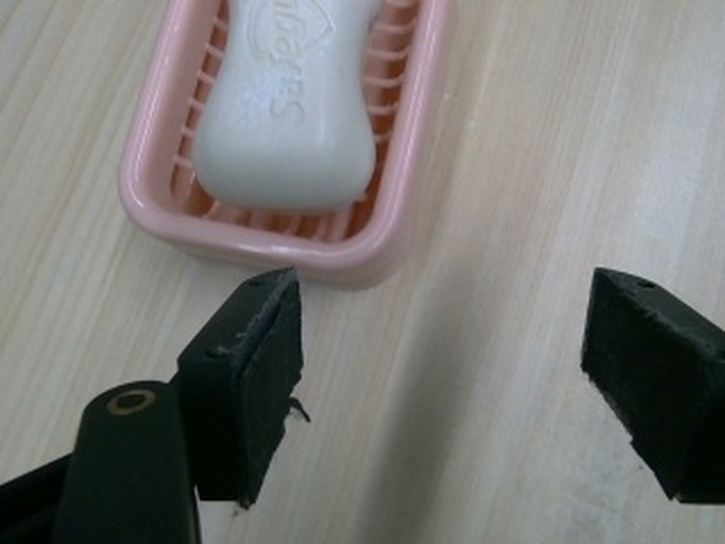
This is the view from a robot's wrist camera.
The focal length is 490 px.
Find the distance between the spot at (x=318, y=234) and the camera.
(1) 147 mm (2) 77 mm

1

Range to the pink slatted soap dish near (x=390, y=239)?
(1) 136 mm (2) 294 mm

1

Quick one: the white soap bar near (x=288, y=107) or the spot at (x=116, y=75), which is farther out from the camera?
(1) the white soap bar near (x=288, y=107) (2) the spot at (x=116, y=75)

2

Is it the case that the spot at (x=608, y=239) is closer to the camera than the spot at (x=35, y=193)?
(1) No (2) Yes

2

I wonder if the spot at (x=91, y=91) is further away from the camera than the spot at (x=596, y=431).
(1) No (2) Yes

2

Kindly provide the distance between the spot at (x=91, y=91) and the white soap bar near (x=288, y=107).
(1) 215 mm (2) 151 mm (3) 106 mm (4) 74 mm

3

